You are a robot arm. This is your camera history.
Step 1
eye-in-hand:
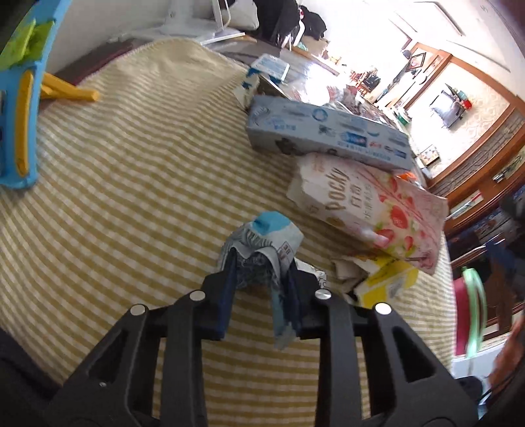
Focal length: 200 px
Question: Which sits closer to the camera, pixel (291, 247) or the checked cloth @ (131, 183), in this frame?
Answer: pixel (291, 247)

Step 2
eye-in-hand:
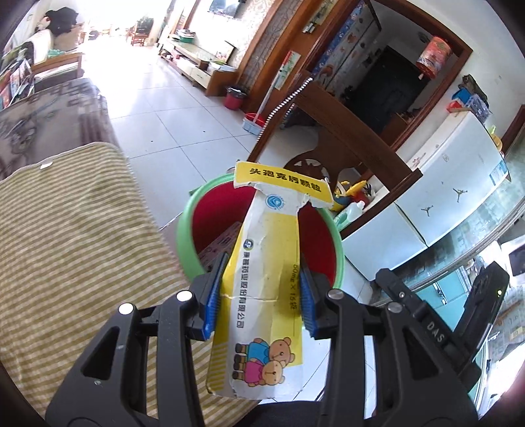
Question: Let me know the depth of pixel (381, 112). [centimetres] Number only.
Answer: 297.6

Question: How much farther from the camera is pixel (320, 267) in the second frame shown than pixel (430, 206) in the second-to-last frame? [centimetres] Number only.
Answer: 17.3

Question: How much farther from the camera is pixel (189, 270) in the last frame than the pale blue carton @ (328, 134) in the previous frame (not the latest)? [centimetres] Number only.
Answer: 3.3

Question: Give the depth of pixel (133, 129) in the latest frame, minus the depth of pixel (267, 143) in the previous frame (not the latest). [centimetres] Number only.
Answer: 117.7

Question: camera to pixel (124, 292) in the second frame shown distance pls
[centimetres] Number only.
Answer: 17.4

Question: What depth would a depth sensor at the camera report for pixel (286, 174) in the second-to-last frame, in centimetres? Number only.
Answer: 20.0

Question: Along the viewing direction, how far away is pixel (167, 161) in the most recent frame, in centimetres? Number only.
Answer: 131.6

